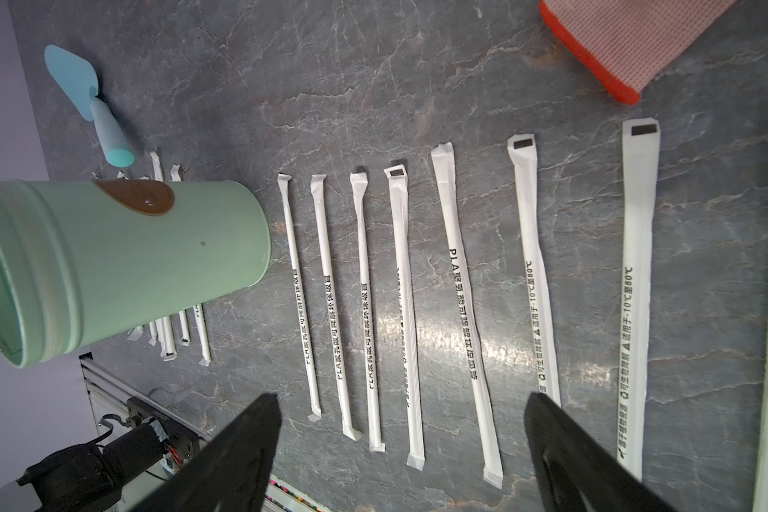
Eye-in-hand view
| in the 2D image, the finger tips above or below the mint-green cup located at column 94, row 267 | below |
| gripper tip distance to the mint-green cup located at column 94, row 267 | 20.4 centimetres |
